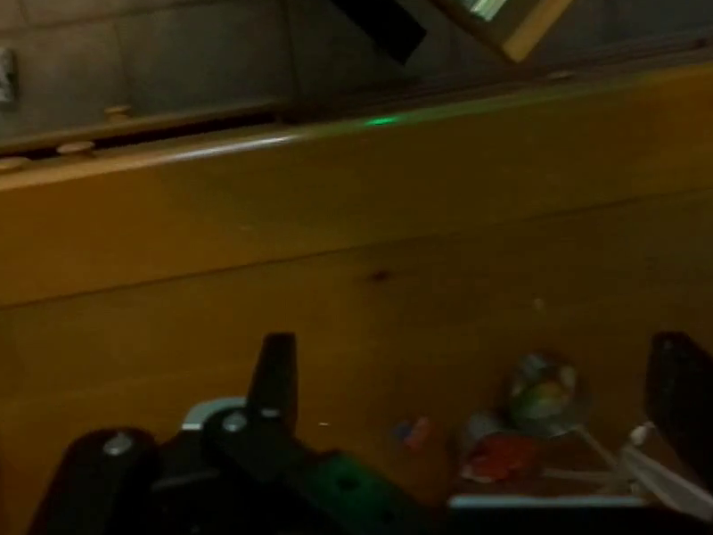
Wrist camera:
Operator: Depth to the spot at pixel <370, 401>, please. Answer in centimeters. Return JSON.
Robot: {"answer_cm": 50.5}
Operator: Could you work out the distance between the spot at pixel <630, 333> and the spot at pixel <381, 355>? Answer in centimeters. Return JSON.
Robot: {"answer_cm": 19.5}
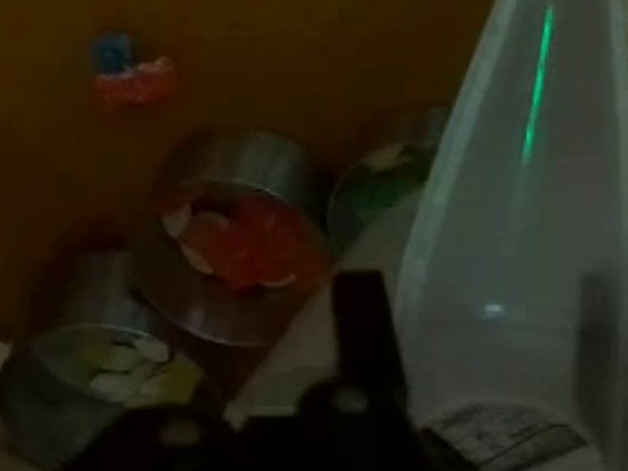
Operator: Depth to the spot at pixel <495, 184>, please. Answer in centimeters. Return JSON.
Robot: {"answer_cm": 17.1}
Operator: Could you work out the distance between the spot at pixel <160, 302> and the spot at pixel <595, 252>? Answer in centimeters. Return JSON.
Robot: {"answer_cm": 25.1}
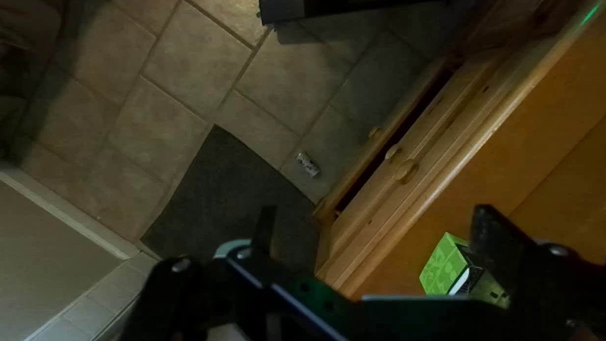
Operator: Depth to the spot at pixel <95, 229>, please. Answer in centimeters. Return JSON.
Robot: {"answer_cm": 165.3}
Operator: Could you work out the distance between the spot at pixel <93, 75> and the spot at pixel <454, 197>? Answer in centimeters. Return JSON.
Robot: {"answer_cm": 152.3}
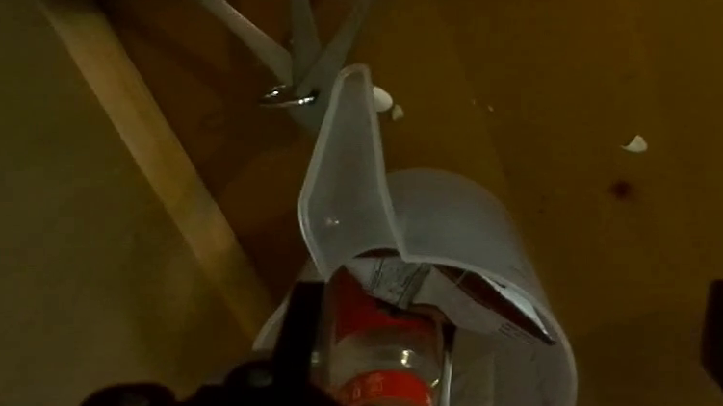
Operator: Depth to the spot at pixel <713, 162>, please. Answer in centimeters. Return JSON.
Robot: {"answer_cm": 34.2}
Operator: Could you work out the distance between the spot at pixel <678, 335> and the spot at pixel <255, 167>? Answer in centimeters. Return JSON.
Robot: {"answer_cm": 25.2}
